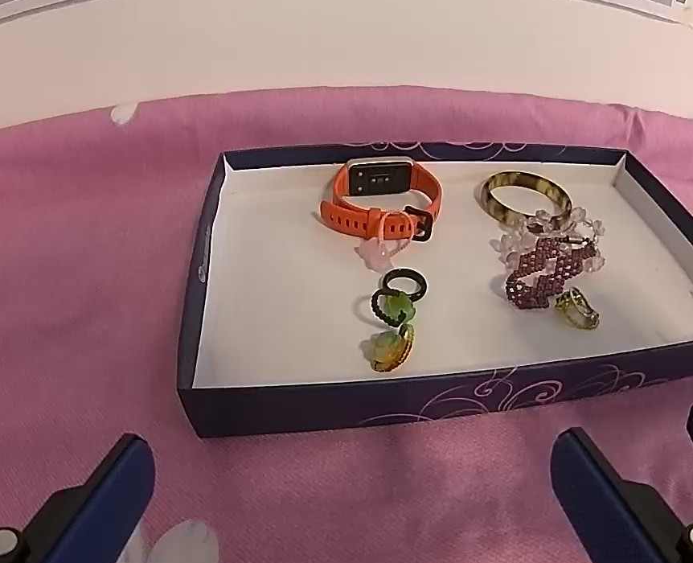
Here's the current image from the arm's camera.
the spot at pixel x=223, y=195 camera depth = 11.9 inches
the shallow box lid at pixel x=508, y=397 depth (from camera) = 7.4 inches
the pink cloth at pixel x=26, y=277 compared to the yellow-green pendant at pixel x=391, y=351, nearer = The yellow-green pendant
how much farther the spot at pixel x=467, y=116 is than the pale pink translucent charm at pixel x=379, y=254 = 4.1 inches
